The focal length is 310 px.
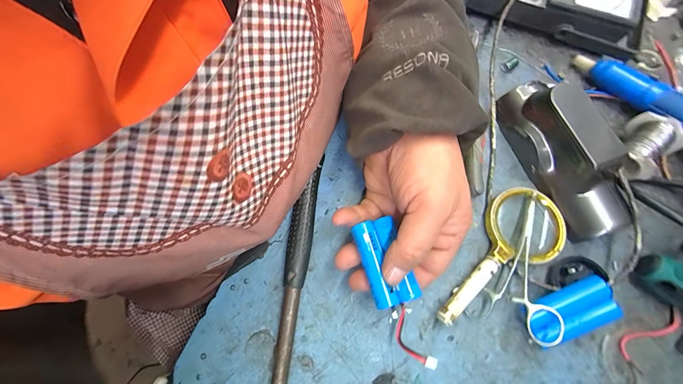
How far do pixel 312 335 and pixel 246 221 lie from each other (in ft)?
0.421

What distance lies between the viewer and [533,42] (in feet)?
1.166

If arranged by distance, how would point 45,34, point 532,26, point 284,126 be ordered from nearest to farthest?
point 45,34 → point 284,126 → point 532,26

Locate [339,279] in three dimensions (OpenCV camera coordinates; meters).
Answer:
(-0.002, 0.077, 0.270)

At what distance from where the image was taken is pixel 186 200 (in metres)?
0.146

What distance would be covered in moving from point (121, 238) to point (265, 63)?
127 mm

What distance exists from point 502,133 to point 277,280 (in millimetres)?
267

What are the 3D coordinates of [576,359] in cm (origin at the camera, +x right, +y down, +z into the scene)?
(19.3, 13.8, 25.1)

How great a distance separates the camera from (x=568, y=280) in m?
0.268

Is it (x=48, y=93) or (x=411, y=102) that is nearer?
(x=48, y=93)

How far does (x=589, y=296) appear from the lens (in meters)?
0.233

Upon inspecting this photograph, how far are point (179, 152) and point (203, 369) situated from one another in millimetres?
208

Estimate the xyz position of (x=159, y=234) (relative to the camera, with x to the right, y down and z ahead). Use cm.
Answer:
(-11.0, 2.6, 18.5)

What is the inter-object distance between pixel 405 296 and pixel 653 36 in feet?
1.427

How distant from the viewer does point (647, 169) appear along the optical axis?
0.860 feet

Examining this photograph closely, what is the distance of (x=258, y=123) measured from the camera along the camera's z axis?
0.173 m

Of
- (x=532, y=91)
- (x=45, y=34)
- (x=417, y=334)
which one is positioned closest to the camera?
(x=45, y=34)

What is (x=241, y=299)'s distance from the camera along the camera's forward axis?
265mm

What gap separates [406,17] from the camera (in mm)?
235

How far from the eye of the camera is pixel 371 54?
0.236 m

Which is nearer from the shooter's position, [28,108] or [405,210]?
[28,108]

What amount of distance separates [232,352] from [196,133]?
0.205m

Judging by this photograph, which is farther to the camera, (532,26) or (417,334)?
(532,26)
